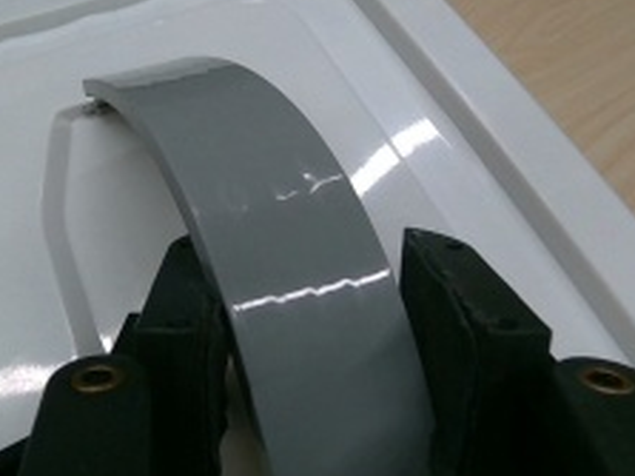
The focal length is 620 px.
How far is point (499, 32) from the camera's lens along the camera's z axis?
35.2 centimetres

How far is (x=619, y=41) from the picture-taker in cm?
35.4

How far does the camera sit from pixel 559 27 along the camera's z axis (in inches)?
14.08

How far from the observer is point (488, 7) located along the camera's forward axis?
36.2cm

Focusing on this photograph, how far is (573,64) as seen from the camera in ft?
1.126

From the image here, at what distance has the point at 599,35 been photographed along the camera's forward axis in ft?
1.168

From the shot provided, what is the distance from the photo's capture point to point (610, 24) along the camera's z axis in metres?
0.361
